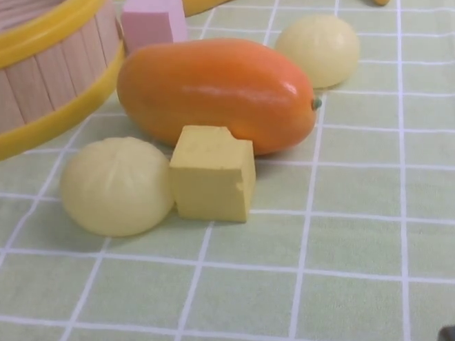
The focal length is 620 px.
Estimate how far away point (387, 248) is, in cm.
28.9
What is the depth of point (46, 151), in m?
0.356
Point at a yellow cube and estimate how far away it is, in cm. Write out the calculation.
Position in the image: (211, 159)
Endpoints: (210, 219), (215, 126)
Apparent span = √((215 - 210)² + (219 - 126)²) = 93 px
True span ≈ 4.5 cm
Distance = focal length · true span / apparent span = 620 · 4.5 / 93 = 30.0 cm
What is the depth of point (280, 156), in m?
0.344
